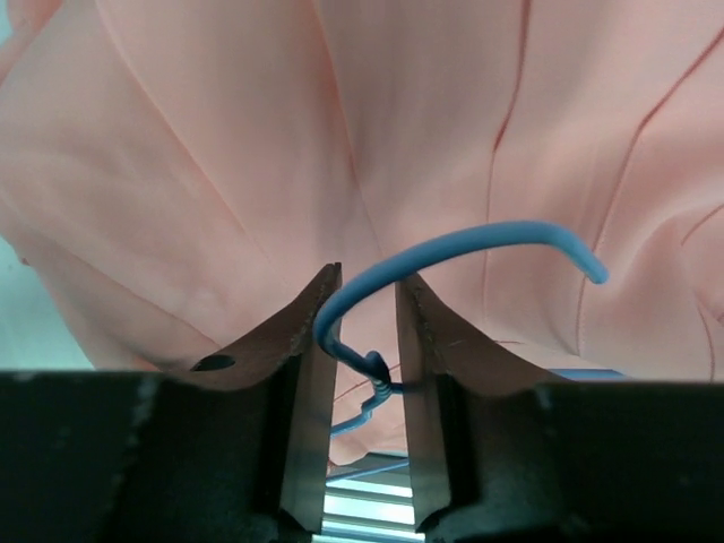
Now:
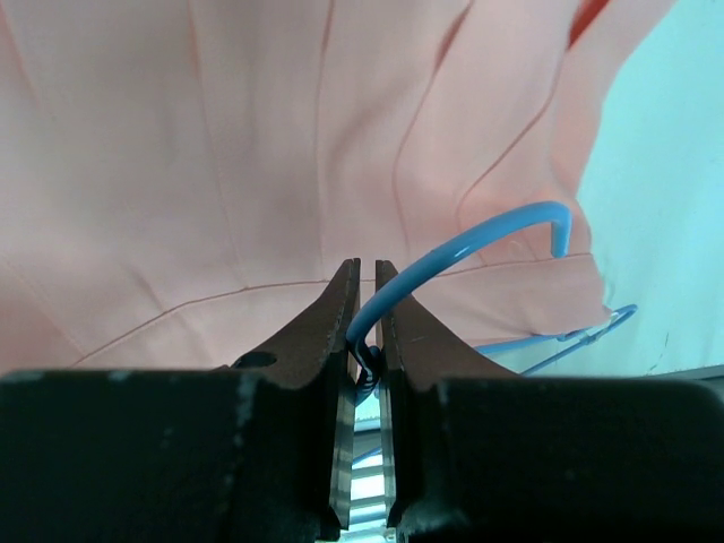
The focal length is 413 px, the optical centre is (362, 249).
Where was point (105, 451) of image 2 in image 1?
on the gripper
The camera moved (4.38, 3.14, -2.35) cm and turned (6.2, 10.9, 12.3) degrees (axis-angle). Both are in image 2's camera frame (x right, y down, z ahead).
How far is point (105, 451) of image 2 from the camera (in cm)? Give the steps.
Match in image 1: it moves with the camera, so can't triangulate
Estimated depth ≈ 2.6 cm
